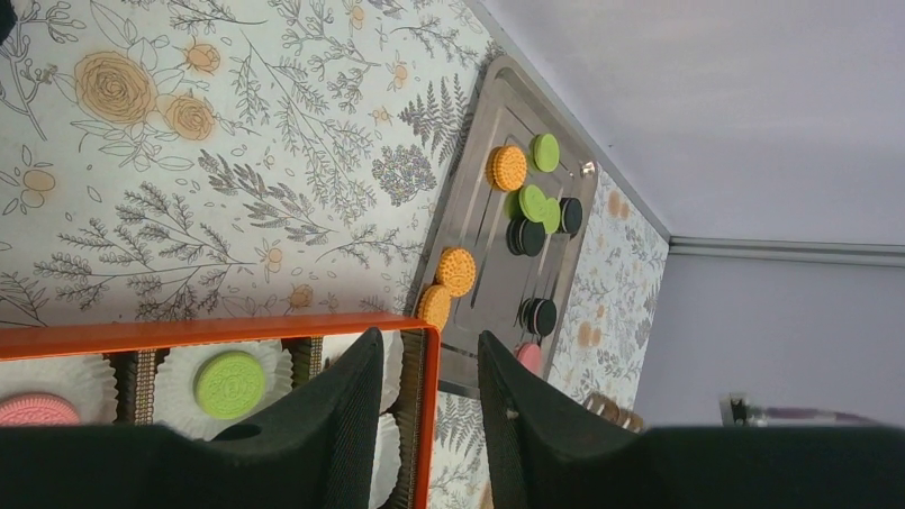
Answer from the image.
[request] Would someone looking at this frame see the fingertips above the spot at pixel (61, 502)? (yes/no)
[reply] Yes.
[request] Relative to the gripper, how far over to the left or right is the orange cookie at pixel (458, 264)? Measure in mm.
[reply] right: 21
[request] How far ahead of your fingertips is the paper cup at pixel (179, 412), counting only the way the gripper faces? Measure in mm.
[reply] 47
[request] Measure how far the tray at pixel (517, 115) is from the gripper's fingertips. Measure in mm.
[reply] 435
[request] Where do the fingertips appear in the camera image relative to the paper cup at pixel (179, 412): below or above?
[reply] Above.
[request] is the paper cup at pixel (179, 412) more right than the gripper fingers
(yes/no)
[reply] No.
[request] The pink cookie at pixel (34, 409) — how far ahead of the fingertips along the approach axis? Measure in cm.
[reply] 2.4
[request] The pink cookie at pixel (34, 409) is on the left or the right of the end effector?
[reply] left
